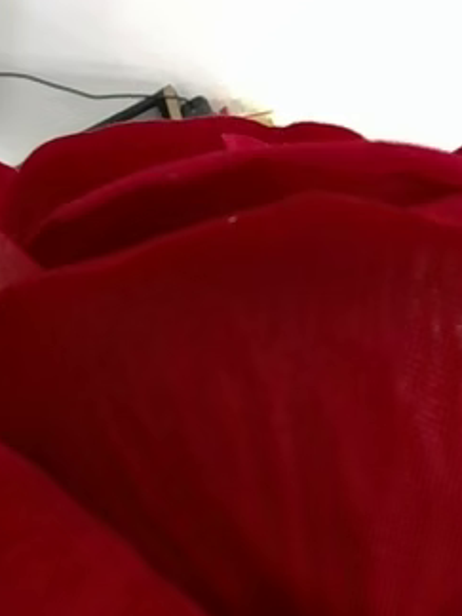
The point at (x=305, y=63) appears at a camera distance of 2.173m.
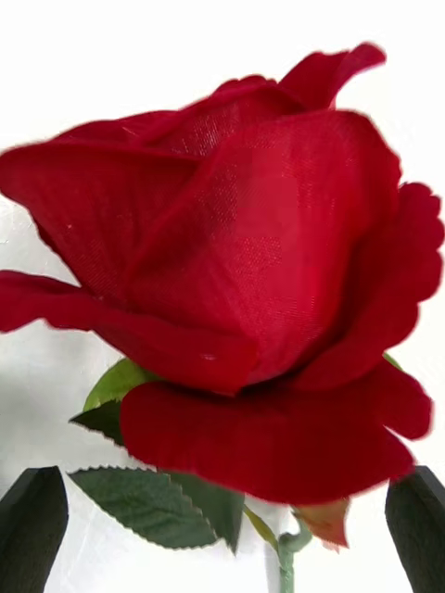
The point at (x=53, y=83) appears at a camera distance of 0.105m.
